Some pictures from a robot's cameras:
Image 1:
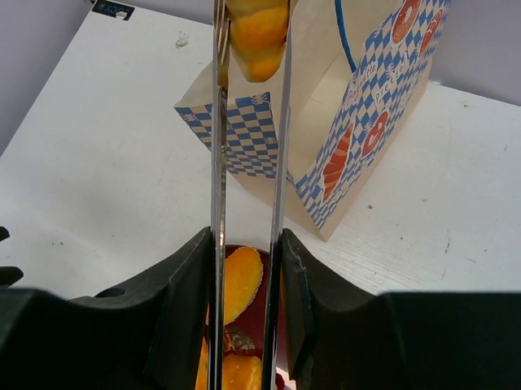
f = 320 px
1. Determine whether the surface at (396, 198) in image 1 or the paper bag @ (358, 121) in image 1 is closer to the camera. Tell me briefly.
The paper bag @ (358, 121) in image 1 is nearer.
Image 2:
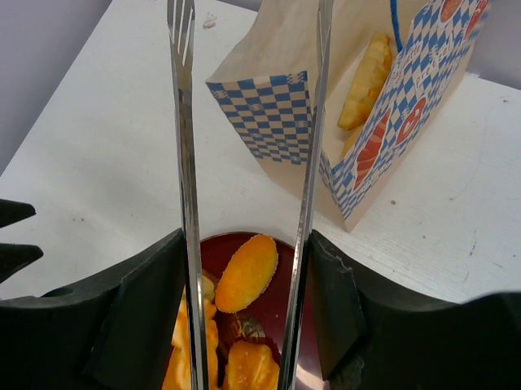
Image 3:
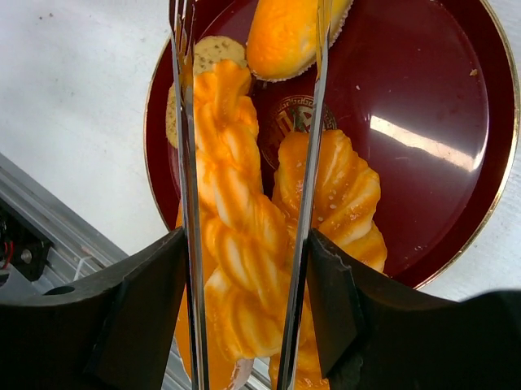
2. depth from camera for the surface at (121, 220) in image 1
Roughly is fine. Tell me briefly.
The camera is 22 in from the surface at (121, 220) in image 1.
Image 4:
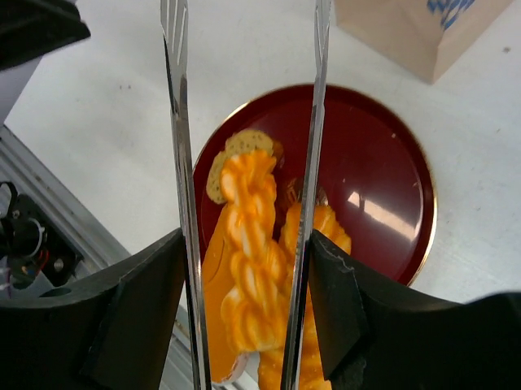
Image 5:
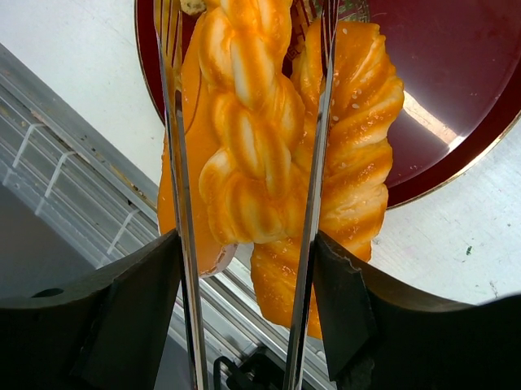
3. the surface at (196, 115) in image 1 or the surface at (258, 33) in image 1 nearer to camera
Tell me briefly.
The surface at (258, 33) in image 1, by the look of it.
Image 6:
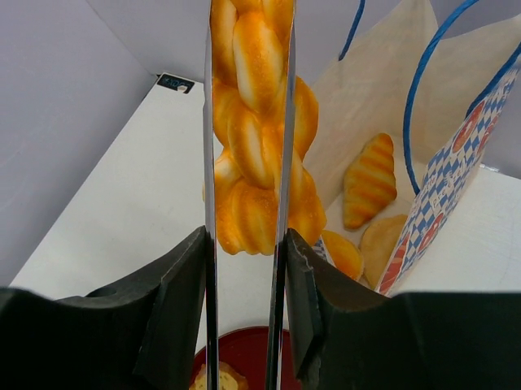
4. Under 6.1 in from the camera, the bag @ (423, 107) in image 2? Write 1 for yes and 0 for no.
0
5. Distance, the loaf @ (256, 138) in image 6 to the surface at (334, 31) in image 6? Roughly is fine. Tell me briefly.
I get 13 in.
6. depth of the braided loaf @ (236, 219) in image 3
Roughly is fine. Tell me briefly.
It's roughly 8 in from the lens.
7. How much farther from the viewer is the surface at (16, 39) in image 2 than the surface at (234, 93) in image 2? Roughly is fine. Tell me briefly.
The surface at (16, 39) in image 2 sits 15 in further back.
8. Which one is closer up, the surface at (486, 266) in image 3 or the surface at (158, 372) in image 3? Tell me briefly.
Should be the surface at (158, 372) in image 3.
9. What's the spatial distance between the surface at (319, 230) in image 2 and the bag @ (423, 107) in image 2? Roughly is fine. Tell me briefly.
It's about 9 in.
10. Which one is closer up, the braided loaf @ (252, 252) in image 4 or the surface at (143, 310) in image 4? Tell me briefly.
the surface at (143, 310) in image 4
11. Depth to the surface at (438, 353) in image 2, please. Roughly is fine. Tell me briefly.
Somewhere near 2 in.
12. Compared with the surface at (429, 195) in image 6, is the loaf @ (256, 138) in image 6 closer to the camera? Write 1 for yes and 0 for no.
1
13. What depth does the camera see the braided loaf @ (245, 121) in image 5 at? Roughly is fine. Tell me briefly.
8 in.
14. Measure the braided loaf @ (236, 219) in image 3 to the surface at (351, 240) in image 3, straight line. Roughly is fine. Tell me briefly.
~3 in
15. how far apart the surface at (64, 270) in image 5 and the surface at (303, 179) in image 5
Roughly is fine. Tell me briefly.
My estimate is 13 in.
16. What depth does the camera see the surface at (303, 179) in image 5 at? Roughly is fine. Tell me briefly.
The depth is 8 in.
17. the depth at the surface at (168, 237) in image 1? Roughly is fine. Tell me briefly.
The surface at (168, 237) in image 1 sits about 21 in away.
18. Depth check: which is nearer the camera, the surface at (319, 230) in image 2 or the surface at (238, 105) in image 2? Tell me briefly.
That would be the surface at (238, 105) in image 2.
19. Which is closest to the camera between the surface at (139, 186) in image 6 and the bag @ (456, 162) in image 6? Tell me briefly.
The bag @ (456, 162) in image 6 sits closer.
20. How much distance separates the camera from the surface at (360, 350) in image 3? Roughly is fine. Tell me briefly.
It's 3 in away.
